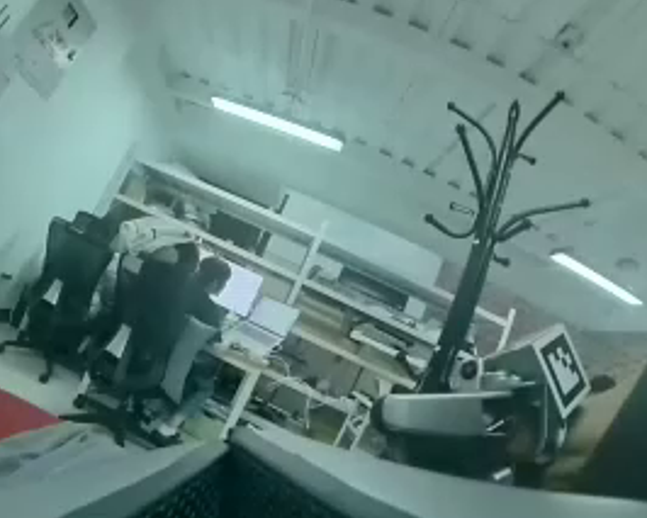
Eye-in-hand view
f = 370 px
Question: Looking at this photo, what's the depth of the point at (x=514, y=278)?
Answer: about 163.9 in

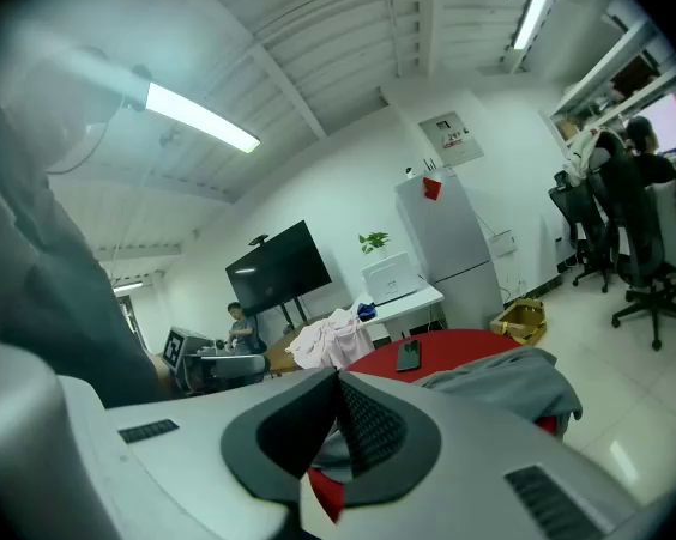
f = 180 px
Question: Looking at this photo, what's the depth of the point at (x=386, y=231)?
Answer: about 75.1 in

